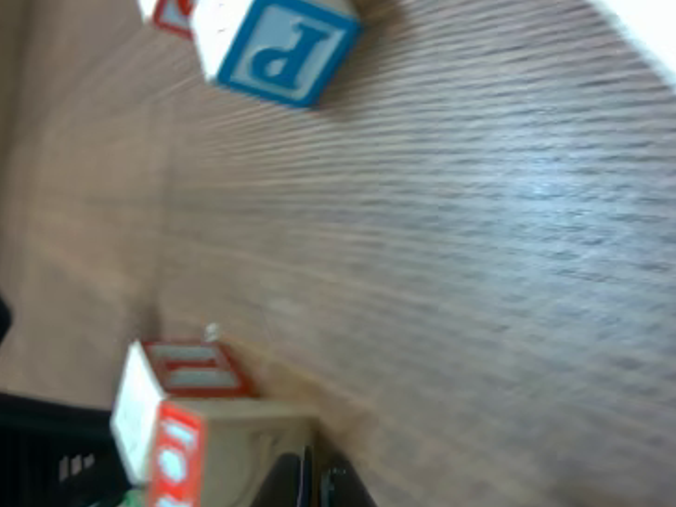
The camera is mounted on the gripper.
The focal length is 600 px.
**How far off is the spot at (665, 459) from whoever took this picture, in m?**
0.083 m.

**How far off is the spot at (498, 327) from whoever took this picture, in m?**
0.108 m.

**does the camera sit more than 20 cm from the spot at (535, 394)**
No.

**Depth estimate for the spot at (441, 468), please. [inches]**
4.5 in.

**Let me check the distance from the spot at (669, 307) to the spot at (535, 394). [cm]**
2.6 cm.

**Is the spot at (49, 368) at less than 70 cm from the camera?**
Yes.

